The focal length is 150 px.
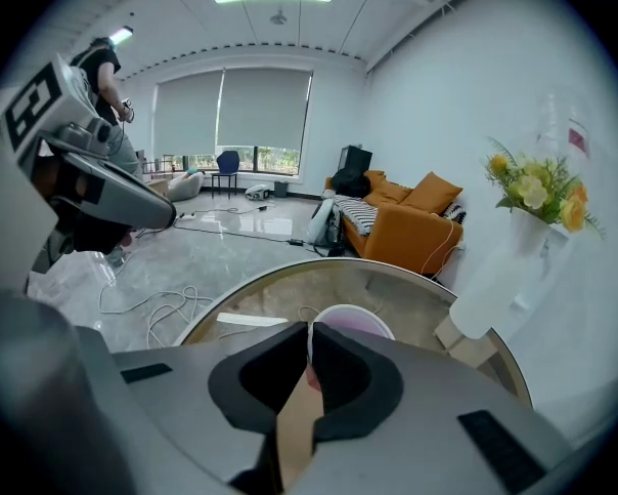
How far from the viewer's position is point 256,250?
1171 millimetres

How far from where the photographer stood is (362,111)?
7.188 ft

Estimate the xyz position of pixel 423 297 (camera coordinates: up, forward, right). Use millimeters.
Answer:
(-122, 314, 274)

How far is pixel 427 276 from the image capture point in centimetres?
94.0

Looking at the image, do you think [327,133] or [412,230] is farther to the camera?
[327,133]

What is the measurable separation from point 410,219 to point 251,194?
2.42 m

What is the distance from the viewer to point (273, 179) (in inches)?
112.12

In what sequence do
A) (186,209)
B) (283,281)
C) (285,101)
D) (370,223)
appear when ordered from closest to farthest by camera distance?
(283,281)
(370,223)
(186,209)
(285,101)

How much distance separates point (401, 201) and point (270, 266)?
120.7 centimetres

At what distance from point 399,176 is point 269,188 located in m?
2.30

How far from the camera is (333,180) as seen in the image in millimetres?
1914

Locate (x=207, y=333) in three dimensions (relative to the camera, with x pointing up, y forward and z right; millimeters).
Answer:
(-123, 183, -146)

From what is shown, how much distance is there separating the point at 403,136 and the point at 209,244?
87.83 inches

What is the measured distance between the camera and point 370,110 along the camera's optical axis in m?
2.02

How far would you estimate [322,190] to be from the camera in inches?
116.39

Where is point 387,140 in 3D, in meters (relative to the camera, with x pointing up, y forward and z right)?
(1.394, 1.662, 1.023)

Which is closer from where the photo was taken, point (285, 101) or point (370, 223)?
point (370, 223)

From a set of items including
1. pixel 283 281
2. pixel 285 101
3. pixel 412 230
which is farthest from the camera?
pixel 285 101

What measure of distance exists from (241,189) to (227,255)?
231.1 cm

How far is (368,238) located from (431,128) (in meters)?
1.26

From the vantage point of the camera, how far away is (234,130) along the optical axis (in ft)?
7.98

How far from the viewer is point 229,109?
2.20m
